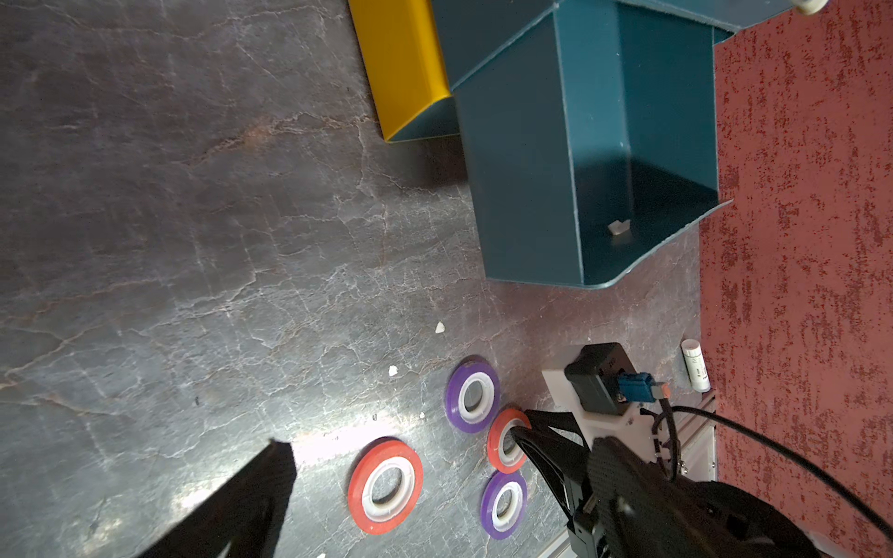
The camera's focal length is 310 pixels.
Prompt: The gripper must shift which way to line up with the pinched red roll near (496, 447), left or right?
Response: right

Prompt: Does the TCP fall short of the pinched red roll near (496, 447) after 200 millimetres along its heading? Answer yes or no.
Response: no

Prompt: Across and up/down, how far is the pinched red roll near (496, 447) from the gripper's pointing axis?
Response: right by 47 millimetres, then down by 161 millimetres

